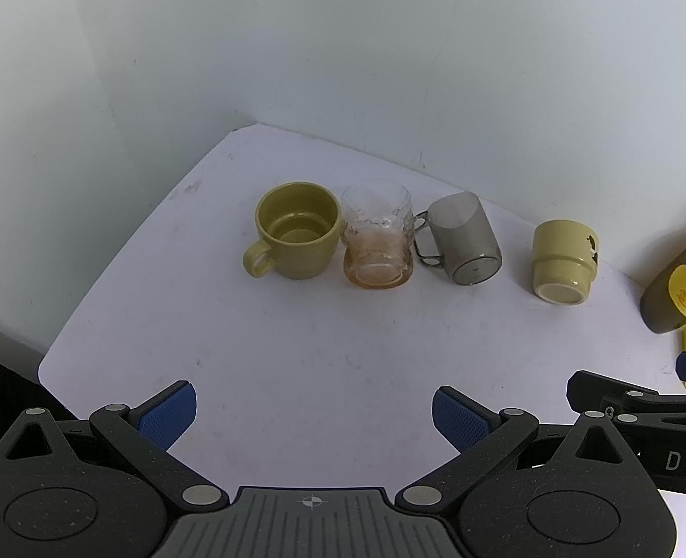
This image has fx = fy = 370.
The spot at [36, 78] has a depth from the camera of 454 mm.
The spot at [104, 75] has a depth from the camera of 616 mm.
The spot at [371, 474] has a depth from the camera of 308 mm.
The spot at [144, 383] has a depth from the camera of 338 mm.
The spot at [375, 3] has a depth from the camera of 353 mm.
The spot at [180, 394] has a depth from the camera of 115 mm.
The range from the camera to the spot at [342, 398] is 347 mm.
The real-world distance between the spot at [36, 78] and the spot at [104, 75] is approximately 183 mm.
